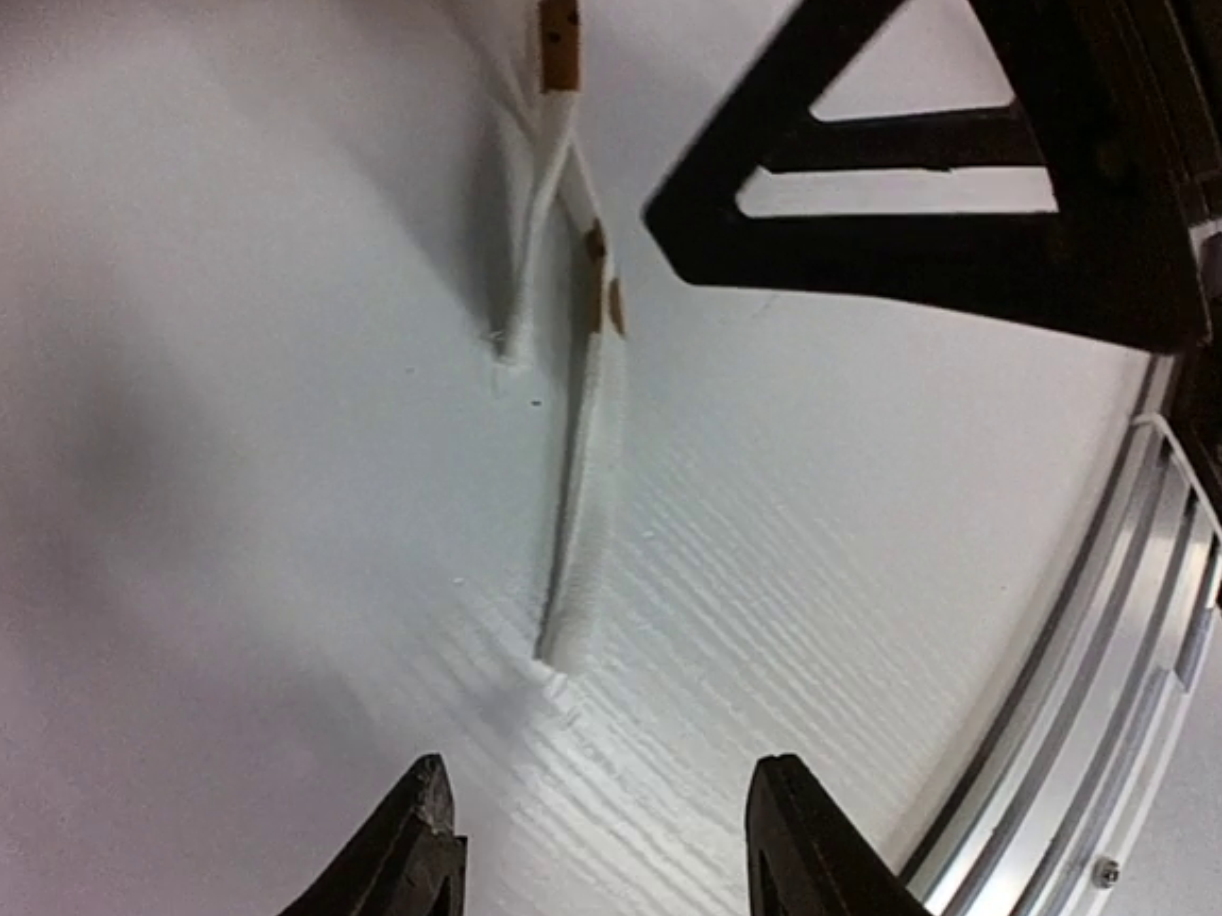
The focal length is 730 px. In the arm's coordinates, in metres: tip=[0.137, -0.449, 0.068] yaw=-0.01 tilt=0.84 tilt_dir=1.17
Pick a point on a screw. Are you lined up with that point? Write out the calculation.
Screw: at (1106, 870)
Going straight down, the gripper lands at: (503, 743)
Error right in the picture ≈ 0.202 m
Error up in the picture ≈ -0.072 m
Picture right, in the arm's axes = (cos(yaw), sin(yaw)) = (cos(-0.01), sin(-0.01)) = (1.000, -0.010)
Picture up, in the arm's axes = (-sin(yaw), cos(yaw)) = (0.010, 1.000)
Move = error right × picture right + error up × picture up = 0.202 × (1.000, -0.010) + (-0.072) × (0.010, 1.000) = (0.201, -0.074) m
Goal = tip + move = (0.137, -0.449) + (0.201, -0.074) = (0.338, -0.523) m
Distance to move = √(0.201² + (-0.074)²) = 0.214 m
Lined up (within 0.02 m)? 0.214 ≥ 0.02, so no
